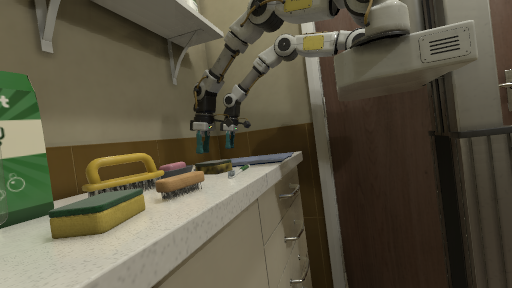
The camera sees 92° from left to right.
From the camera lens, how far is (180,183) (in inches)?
16.47

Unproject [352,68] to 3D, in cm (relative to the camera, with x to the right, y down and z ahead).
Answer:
(21.6, -16.9, 55.8)

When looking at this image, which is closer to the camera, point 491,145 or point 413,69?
point 413,69

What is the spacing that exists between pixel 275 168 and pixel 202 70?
841mm

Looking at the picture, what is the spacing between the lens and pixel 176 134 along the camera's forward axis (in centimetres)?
102.9

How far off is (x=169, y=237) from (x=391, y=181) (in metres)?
1.038

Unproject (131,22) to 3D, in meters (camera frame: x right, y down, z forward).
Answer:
(-0.433, -0.422, 0.866)

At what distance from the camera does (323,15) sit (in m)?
0.611

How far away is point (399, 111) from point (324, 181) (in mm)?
426

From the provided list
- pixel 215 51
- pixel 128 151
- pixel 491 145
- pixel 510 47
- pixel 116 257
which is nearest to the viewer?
pixel 116 257

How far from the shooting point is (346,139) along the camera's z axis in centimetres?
110.0

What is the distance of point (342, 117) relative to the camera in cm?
109.9

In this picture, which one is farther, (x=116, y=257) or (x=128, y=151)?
(x=128, y=151)

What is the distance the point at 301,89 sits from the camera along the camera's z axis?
119.6cm

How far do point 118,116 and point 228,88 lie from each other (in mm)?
651

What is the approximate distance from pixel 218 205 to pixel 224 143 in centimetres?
100.0

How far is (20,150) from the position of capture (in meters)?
0.391

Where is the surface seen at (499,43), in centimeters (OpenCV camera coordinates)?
(88.8, -36.6, 90.8)

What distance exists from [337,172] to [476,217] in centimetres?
55.9

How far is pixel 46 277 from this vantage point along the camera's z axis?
0.185 meters

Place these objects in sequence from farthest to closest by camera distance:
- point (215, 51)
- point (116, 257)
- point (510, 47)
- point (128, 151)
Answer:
point (215, 51)
point (510, 47)
point (128, 151)
point (116, 257)

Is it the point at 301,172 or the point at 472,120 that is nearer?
the point at 472,120

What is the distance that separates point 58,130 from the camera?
60.3 cm
